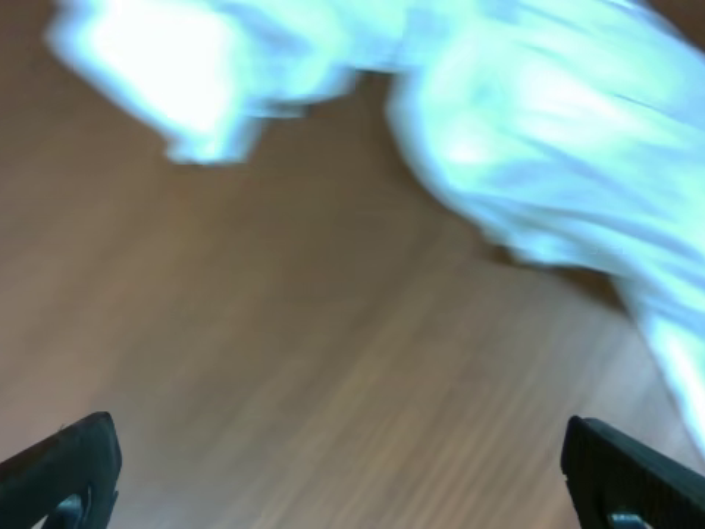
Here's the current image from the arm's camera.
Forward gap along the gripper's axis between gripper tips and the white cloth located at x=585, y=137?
201 mm.
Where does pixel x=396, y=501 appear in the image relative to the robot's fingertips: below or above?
Below.
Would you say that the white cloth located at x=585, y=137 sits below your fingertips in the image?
No.
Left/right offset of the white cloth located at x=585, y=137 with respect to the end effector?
Right: 130 mm.
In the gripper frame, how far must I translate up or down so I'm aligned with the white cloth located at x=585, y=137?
Up: 25 mm.
